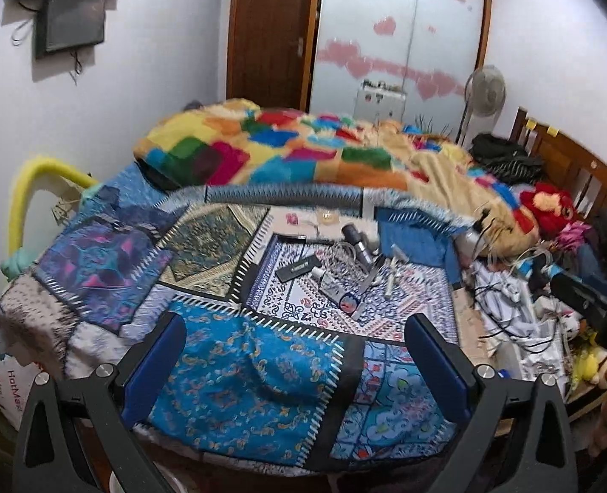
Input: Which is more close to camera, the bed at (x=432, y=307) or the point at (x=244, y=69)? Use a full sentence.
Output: Weighing the bed at (x=432, y=307) against the point at (x=244, y=69) for camera distance, the nearer is the bed at (x=432, y=307).
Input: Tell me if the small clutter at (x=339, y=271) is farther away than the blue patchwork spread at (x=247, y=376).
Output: yep
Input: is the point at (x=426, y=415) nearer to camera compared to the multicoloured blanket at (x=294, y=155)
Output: yep
